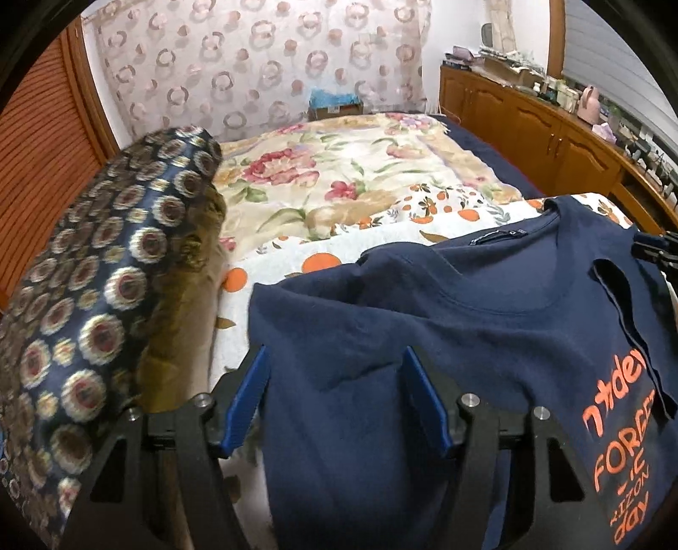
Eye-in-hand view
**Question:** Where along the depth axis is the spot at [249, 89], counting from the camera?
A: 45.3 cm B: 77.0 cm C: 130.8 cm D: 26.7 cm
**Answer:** C: 130.8 cm

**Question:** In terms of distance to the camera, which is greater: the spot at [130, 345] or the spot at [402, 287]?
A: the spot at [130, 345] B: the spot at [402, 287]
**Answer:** B: the spot at [402, 287]

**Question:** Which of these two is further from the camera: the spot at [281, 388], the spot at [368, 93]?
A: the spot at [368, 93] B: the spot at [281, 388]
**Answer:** A: the spot at [368, 93]

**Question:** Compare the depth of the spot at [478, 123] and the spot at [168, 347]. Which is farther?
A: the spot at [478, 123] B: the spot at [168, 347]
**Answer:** A: the spot at [478, 123]

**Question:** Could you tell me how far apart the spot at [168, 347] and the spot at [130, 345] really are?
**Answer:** 2.6 cm.

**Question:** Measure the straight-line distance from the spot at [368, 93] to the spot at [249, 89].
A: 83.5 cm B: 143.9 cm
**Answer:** A: 83.5 cm

